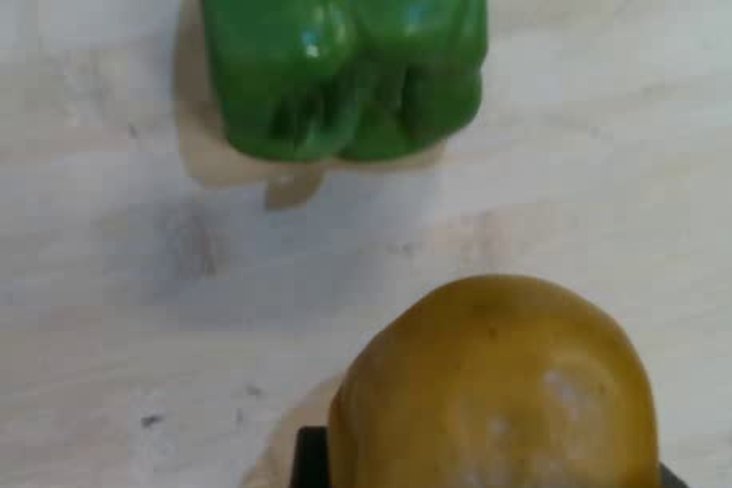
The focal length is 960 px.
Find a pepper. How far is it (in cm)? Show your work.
Location: (342, 34)
Endpoints: (205, 41), (486, 41)
Size in the image = 486 − 205 = 281 px
Real size ≈ 6.4 cm
Distance = focal length × real size / size in the image = 960 × 6.4 / 281 = 21.9 cm
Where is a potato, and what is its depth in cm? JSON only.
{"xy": [497, 458], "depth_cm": 13.8}
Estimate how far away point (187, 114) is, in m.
0.27
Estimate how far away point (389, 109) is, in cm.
24.3
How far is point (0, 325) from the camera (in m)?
0.26
